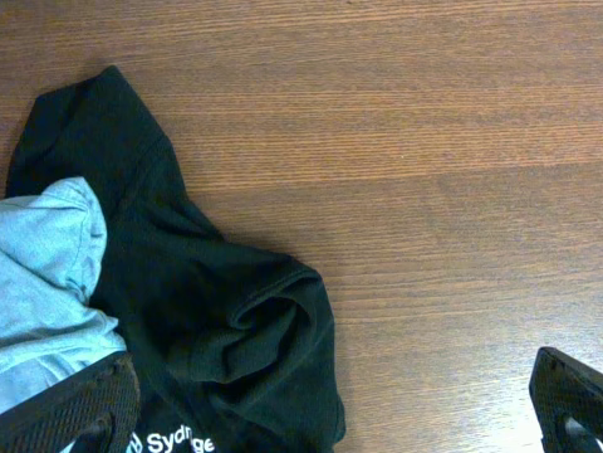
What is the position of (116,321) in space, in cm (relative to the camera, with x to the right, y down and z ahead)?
(-11.4, 5.9, 26.3)

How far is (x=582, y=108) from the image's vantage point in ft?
0.976

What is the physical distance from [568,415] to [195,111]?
0.936ft

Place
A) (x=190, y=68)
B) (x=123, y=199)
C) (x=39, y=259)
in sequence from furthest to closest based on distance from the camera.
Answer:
(x=190, y=68) > (x=123, y=199) > (x=39, y=259)

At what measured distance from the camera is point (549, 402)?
0.274ft

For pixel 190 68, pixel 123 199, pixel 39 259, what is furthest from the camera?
pixel 190 68

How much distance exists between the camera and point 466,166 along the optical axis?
0.297 metres

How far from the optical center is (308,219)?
0.296 meters

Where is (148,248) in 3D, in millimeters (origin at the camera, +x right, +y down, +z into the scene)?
(-100, 15, 280)

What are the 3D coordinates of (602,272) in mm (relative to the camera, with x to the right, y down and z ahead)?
(231, 35, 292)

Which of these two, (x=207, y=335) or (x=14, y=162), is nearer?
(x=207, y=335)

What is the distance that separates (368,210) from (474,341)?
0.125m

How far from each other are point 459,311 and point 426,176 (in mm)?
103

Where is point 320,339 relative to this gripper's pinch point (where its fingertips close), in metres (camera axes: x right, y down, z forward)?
(0.006, 0.040, 0.174)

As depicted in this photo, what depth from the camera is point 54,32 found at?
0.997 ft

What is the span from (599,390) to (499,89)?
0.285 meters

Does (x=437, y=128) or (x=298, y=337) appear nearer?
(x=298, y=337)

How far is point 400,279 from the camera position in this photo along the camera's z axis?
0.964ft

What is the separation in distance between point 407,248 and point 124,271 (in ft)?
0.638

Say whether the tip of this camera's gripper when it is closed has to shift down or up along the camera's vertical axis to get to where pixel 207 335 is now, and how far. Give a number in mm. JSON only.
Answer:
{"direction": "down", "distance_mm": 32}

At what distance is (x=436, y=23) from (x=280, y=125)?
0.143 meters

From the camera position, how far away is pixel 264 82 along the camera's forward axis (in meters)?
0.301

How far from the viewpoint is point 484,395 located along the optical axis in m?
0.289

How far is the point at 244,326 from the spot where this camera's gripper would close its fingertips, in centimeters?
16.6

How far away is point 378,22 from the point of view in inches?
11.89

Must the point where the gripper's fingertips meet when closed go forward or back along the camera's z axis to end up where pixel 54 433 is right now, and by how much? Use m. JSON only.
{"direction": "back", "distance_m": 0.023}

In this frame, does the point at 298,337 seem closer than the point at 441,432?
Yes
